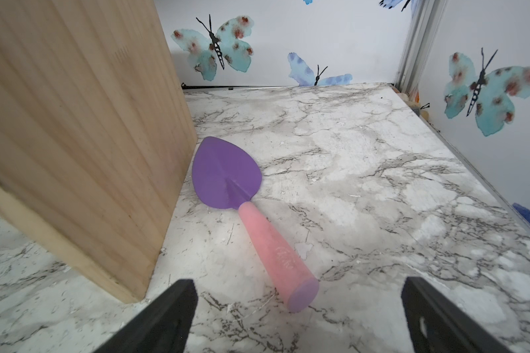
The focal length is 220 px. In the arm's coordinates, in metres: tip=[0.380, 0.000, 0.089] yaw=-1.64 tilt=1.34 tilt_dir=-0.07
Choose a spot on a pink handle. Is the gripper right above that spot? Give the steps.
Pink handle: at (296, 284)
Spot straight below the gripper: (291, 349)
Offset right in the image ~ 0.003 m
Offset up in the image ~ 0.023 m
Image right, in the arm's axes = (cos(yaw), sin(yaw)) = (cos(-1.64), sin(-1.64)) = (-0.069, -0.998)
Image up, in the arm's axes = (-sin(yaw), cos(yaw)) = (0.998, -0.069)
Move = offset right * image right + offset up * image up = 0.003 * (-0.069, -0.998) + 0.023 * (0.998, -0.069) = (0.023, -0.005) m
Goal = tip + move = (0.380, 0.000) + (0.023, -0.005) = (0.403, -0.005) m
Length of the move = sqrt(0.023**2 + (-0.005)**2) = 0.024 m
Lined up (within 0.02 m)? 0.024 >= 0.02, so no
